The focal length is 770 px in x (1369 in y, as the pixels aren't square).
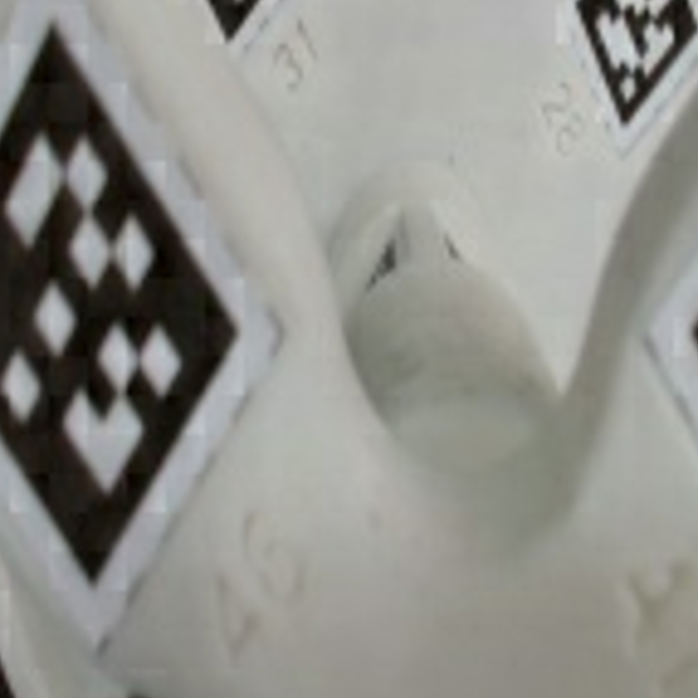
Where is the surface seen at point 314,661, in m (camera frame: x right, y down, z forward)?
(-0.003, 0.014, 0.062)

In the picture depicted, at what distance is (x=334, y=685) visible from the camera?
6.3cm

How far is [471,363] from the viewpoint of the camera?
0.094 metres

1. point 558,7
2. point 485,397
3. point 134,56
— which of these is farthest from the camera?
point 558,7

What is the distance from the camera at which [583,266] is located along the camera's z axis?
0.579 ft

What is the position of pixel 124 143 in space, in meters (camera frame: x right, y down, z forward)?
(-0.015, -0.008, 0.053)

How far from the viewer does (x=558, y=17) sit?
167 millimetres

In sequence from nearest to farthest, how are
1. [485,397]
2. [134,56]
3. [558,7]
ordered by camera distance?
[134,56] < [485,397] < [558,7]

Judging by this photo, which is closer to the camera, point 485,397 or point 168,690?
point 168,690

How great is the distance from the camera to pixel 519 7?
0.548ft

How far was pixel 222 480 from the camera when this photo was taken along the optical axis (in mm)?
58

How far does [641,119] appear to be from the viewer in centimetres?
17.0

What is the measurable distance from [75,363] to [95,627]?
0.51 inches

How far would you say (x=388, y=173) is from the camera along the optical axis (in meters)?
0.173

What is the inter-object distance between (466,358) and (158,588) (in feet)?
0.148

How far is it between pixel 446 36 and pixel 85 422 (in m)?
0.125

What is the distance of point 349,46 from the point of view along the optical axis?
0.556 ft

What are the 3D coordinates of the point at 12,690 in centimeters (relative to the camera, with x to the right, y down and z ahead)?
(-7.5, 4.3, 18.1)

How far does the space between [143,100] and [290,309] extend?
0.012 meters

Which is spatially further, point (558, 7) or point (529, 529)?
point (558, 7)

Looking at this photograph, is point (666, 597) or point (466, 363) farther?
point (466, 363)

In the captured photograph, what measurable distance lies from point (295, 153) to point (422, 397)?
0.092 meters

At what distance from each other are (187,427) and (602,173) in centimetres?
13.7
